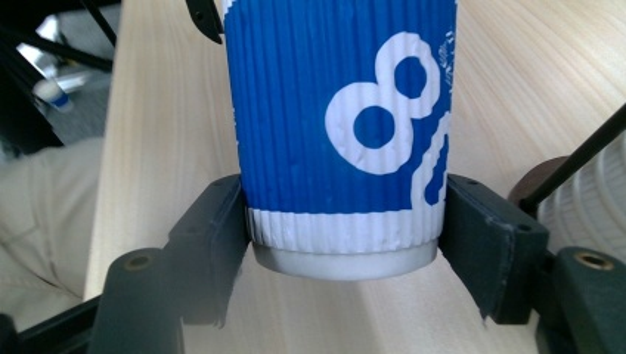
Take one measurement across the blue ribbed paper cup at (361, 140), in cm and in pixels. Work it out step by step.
Actual size ≈ 5.0 cm
Edge pixels: (238, 140), (446, 140)
Apparent size = 446 − 238 = 208 px
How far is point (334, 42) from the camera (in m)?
0.063
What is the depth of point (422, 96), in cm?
6.8
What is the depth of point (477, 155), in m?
0.208
